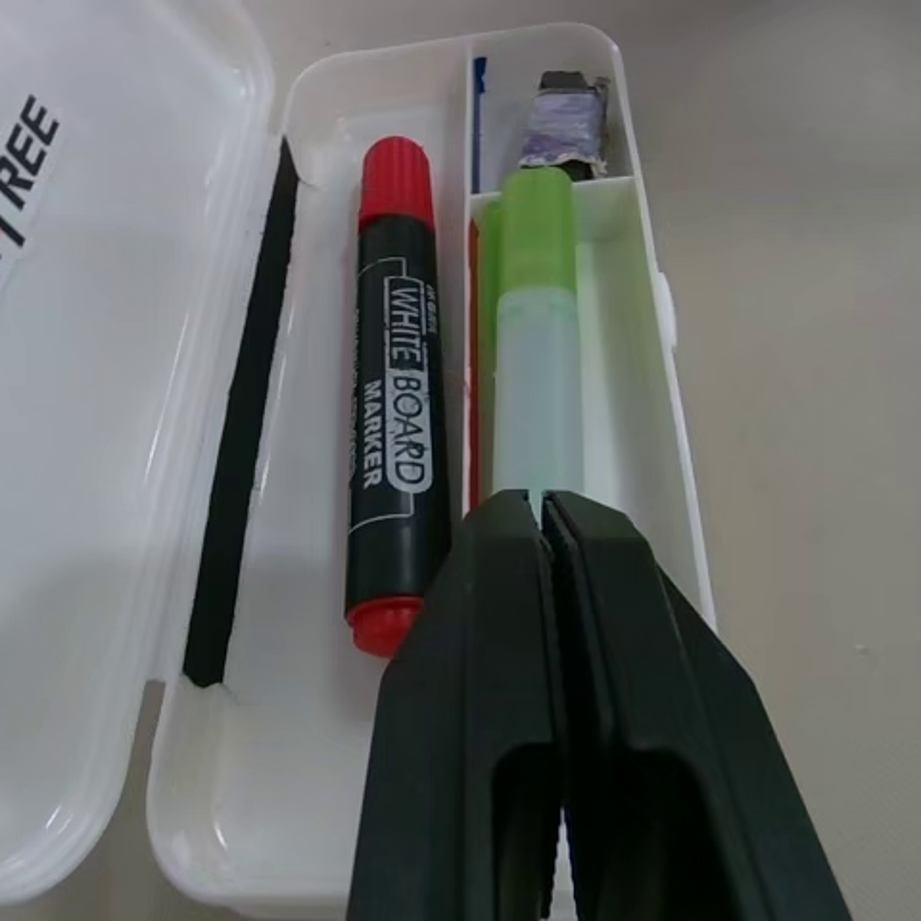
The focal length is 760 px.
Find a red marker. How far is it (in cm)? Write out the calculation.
Location: (392, 396)
Edges: (355, 396), (442, 399)
Size in pixels = √((442 − 355)² + (399 − 396)²) = 87 px
True size ≈ 1.6 cm
Distance from the camera = focal length × true size / size in pixels = 760 × 1.6 / 87 = 14.0 cm
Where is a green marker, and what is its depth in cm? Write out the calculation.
Location: (530, 344)
Edges: (495, 341), (578, 341)
Size in pixels = 578 − 495 = 83 px
True size ≈ 1.5 cm
Distance from the camera = focal length × true size / size in pixels = 760 × 1.5 / 83 = 13.7 cm
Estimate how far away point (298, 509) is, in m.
0.145
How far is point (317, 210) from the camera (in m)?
0.186
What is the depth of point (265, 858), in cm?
11.1
